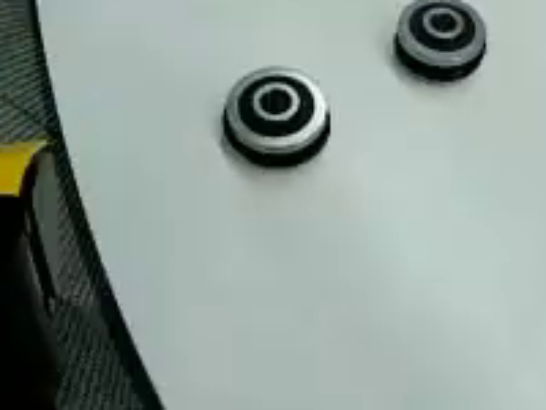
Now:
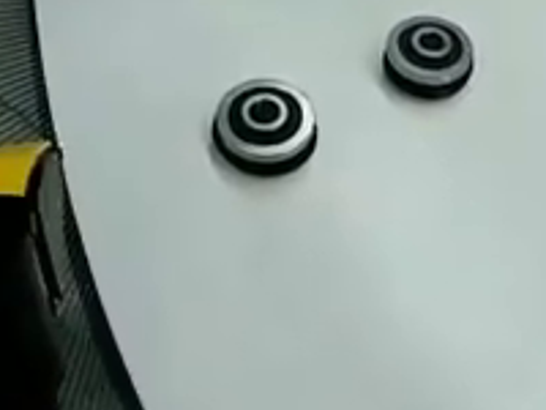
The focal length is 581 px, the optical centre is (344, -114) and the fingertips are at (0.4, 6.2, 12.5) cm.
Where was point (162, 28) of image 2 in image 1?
[167, 17]
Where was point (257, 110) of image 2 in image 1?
[268, 100]
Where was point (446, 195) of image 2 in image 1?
[461, 180]
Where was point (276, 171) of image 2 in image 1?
[288, 162]
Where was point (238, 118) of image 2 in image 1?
[249, 109]
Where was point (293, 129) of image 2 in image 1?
[305, 119]
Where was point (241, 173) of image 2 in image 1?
[253, 165]
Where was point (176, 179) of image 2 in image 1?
[186, 171]
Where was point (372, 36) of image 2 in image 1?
[382, 18]
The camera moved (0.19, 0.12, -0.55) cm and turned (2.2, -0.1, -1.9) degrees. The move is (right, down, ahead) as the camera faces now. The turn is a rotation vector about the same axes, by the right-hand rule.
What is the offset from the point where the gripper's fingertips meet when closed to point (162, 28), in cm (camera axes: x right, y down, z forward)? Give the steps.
In image 1: (167, 17)
Lens distortion: too large to triangulate
Estimated depth ≈ 28.9 cm
Right of the camera ≈ -9.6 cm
Down from the camera ≈ 7.5 cm
From the fingertips = (right, down, depth) − fingertips = (-9.6, 7.5, 28.9) − (0.4, 6.2, 12.5) = (-10.0, 1.3, 16.4) cm
If I closed now, would that point be between the fingertips? no
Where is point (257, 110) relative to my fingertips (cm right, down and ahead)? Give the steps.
In image 1: (268, 100)
Lens distortion: too large to triangulate
Estimated depth ≈ 22.7 cm
Right of the camera ≈ -3.6 cm
Down from the camera ≈ 9.3 cm
From the fingertips = (right, down, depth) − fingertips = (-3.6, 9.3, 22.7) − (0.4, 6.2, 12.5) = (-4.0, 3.1, 10.2) cm
If I closed now, would that point be between the fingertips? no
